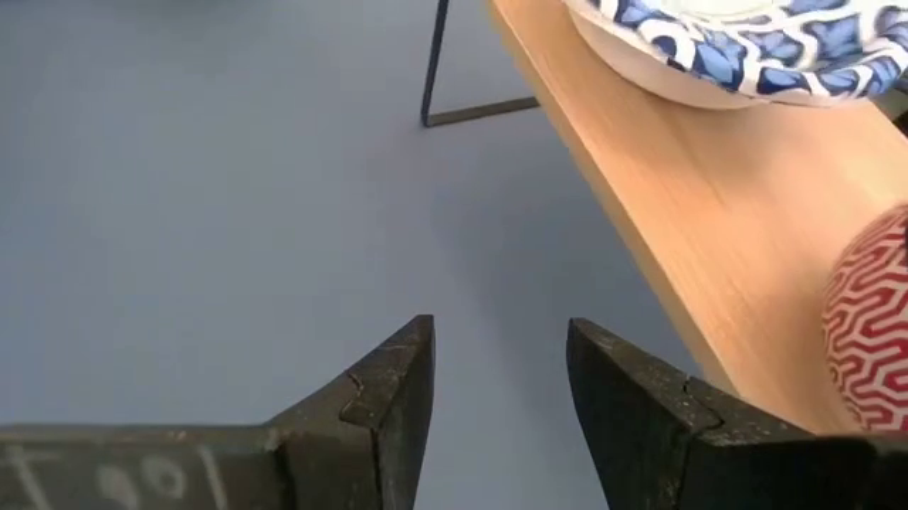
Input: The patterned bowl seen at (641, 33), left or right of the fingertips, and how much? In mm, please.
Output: 63 mm to the right
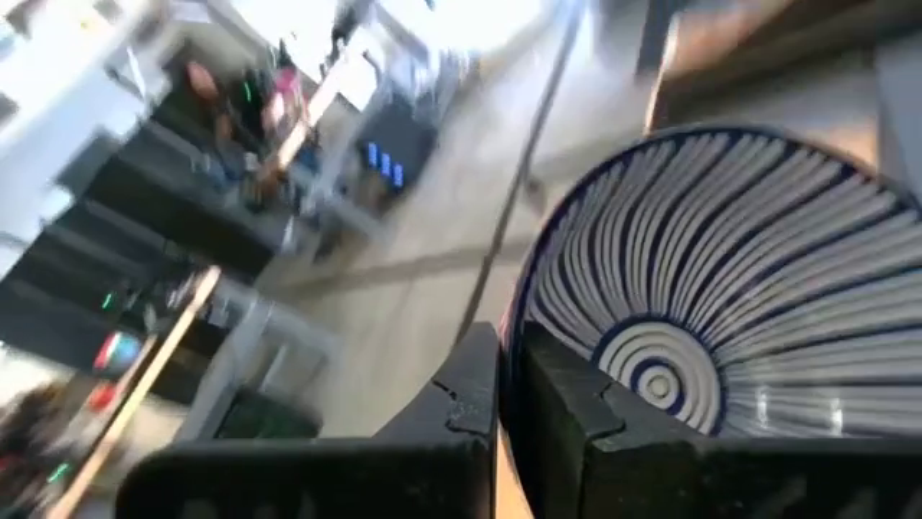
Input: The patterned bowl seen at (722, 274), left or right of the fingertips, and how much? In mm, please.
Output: 71 mm to the right
